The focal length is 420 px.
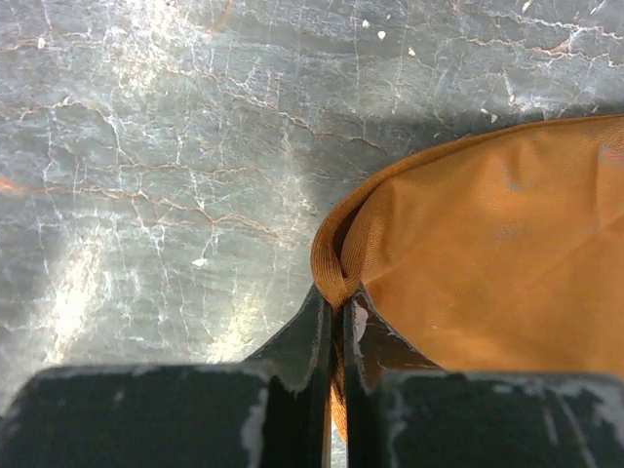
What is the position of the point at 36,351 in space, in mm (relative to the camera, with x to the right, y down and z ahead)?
(-150, 64, 240)

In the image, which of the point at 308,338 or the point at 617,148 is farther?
the point at 617,148

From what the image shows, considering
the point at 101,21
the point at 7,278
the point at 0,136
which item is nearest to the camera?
the point at 101,21

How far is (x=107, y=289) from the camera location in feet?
0.716

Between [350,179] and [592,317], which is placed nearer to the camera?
[350,179]

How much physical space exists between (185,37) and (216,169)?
2.06 inches

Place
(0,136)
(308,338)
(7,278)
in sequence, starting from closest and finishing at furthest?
(308,338) → (0,136) → (7,278)

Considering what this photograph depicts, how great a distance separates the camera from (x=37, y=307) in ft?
0.732

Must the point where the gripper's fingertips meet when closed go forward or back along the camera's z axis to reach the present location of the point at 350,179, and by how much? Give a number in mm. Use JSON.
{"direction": "forward", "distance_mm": 41}

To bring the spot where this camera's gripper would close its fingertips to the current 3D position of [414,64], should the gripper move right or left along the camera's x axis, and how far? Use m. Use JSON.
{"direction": "right", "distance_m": 0.031}

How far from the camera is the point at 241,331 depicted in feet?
0.784

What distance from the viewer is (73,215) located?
19.4 cm

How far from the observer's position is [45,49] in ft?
0.515

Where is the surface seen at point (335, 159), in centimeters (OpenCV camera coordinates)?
(1.1, -3.3, 18.4)

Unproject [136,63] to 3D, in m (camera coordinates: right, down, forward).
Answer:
(-0.065, -0.063, 0.160)

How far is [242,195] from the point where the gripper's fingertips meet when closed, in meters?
0.069

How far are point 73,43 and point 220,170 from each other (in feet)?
0.222

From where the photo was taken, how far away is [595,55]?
0.533 feet

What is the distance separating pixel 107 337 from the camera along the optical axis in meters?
0.237

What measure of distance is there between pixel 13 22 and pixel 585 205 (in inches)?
9.69

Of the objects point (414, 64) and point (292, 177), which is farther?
point (292, 177)

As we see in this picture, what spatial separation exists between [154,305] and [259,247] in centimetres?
6.7

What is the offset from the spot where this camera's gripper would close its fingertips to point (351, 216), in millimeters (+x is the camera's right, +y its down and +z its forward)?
(7, -26, 27)

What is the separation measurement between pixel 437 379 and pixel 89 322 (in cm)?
23.7

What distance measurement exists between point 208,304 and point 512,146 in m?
0.168

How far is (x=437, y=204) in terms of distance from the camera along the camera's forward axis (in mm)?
187

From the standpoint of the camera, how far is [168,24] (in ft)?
0.503
